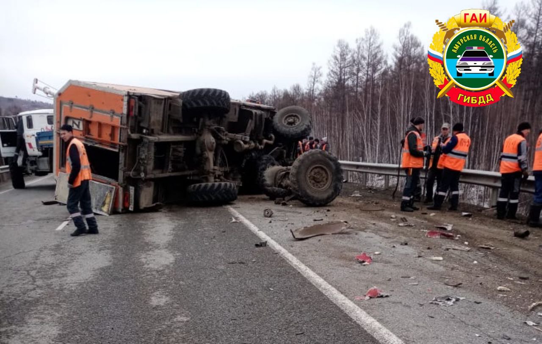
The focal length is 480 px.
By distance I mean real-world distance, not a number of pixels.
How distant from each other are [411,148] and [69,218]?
22.8ft

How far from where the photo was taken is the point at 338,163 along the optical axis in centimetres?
1055

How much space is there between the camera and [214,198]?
10.1 meters

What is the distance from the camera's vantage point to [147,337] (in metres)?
3.46

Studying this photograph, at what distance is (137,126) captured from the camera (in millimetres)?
9484

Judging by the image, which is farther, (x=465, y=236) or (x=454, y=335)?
(x=465, y=236)

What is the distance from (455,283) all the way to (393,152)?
23931mm

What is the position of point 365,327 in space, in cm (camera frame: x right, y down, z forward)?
(70, 116, 354)

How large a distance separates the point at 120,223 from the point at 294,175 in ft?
12.0

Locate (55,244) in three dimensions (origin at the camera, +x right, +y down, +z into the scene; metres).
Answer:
(-3.06, 1.03, 6.77)

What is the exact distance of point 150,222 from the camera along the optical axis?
8625 mm

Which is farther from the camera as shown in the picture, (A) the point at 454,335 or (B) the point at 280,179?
(B) the point at 280,179

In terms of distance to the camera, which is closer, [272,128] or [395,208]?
[395,208]

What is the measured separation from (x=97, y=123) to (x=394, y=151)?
21021 millimetres

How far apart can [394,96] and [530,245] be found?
77.5 feet

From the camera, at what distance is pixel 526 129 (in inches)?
348

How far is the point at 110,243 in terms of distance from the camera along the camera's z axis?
679 cm

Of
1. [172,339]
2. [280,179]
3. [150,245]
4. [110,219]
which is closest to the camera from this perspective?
[172,339]

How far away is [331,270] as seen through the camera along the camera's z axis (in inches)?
202

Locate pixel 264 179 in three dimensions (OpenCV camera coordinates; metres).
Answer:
(-0.15, 0.18, 11.76)

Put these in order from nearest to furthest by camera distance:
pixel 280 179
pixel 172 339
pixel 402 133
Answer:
pixel 172 339
pixel 280 179
pixel 402 133

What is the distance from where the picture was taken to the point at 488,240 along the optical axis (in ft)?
22.3

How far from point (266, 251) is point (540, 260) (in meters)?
3.31
